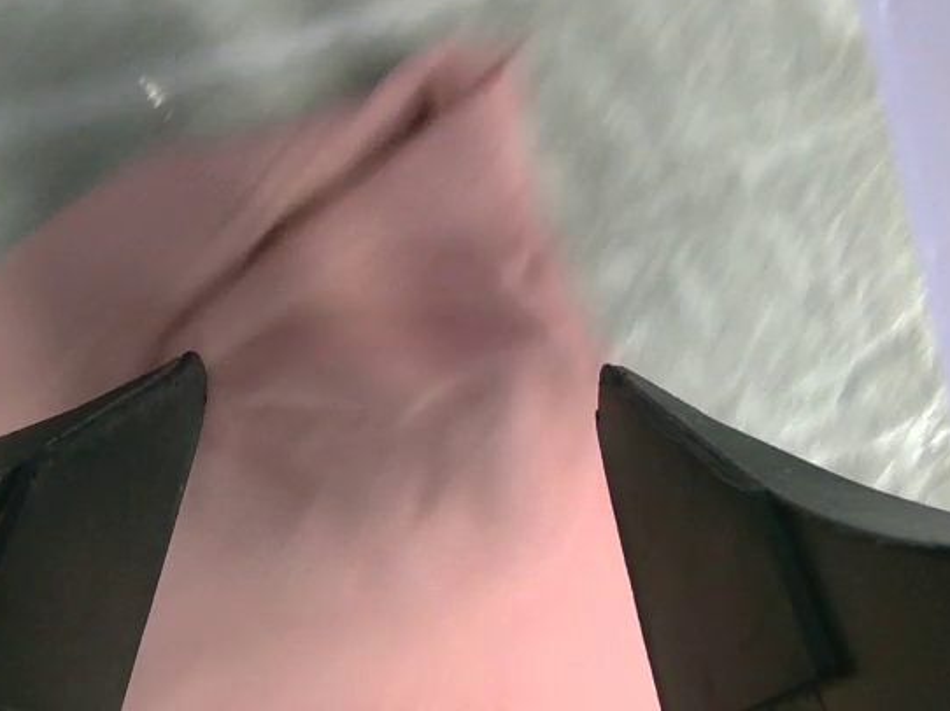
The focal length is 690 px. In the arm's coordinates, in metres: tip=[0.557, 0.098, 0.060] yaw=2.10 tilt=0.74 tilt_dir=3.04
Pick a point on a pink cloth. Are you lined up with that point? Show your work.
Pink cloth: pixel (398, 540)
Where the gripper would land if it went straight down: (338, 325)
Offset right in the picture: about 0.019 m
Offset up in the picture: about -0.075 m
Picture right, in the arm's axes = (cos(yaw), sin(yaw)) = (cos(2.10), sin(2.10)) = (-0.505, 0.863)
Picture up, in the arm's axes = (-sin(yaw), cos(yaw)) = (-0.863, -0.505)
Move = offset right * picture right + offset up * picture up = 0.019 * (-0.505, 0.863) + (-0.075) * (-0.863, -0.505) = (0.055, 0.054) m
New position = tip + move = (0.557, 0.098) + (0.055, 0.054) = (0.612, 0.152) m
Distance to move = sqrt(0.055^2 + 0.054^2) = 0.077 m
Lined up (within 0.02 m)? 0.077 >= 0.02, so no
